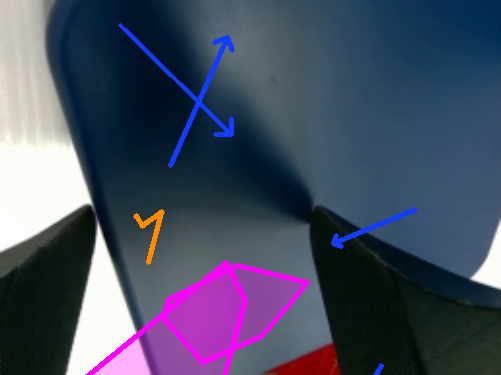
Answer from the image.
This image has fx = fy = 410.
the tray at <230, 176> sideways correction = right 1.0 centimetres
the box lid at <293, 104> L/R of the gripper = right
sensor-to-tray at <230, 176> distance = 12.8 centimetres
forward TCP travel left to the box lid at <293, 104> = 1.2 centimetres
